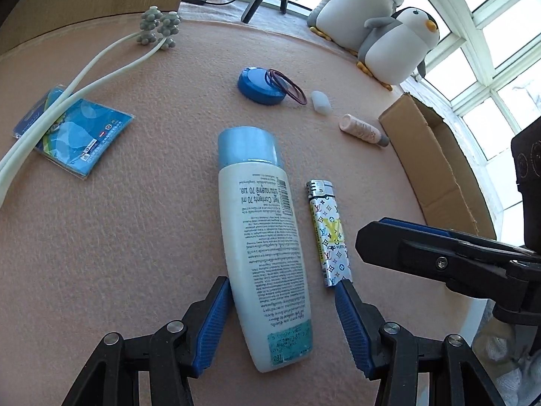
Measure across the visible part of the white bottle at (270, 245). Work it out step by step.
Real size ≈ 4.2 cm
Edge pixels: (224, 254), (300, 240)
Size in pixels = sqrt((300 - 224)^2 + (254 - 240)^2) = 77 px
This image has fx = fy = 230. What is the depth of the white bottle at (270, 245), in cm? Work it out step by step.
Depth = focal length * real size / size in pixels = 230 * 4.2 / 77 = 12.5 cm
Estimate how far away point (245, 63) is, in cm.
21.3
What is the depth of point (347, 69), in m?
0.346
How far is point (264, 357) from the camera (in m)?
0.104
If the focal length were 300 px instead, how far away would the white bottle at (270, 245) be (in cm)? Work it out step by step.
Depth = focal length * real size / size in pixels = 300 * 4.2 / 77 = 16.4 cm
